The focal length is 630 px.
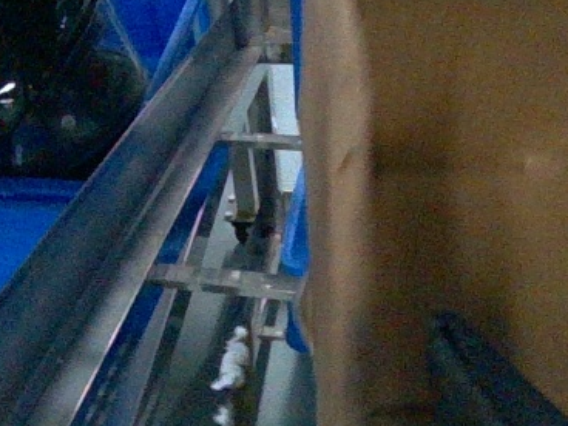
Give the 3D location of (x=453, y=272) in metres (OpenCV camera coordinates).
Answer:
(0.096, 0.034, 0.353)

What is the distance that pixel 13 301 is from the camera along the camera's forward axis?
0.360 m

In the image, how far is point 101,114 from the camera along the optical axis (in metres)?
0.735

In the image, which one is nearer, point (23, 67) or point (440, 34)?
point (440, 34)

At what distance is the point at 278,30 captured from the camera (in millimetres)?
848

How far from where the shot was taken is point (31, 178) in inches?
28.01

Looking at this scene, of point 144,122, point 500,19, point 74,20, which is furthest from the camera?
point 74,20

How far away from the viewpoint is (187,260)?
0.540m

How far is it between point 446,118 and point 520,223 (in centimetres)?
7.5

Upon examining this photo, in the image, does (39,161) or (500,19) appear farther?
(39,161)

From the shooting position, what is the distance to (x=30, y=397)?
0.372 meters

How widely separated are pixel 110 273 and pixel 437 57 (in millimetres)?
290

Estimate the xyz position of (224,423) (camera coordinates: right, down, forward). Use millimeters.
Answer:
(-7, 25, 74)

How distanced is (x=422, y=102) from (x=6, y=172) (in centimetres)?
55.7

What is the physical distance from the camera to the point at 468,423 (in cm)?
8.5

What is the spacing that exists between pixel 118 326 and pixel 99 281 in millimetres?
47

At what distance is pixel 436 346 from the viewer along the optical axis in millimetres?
94
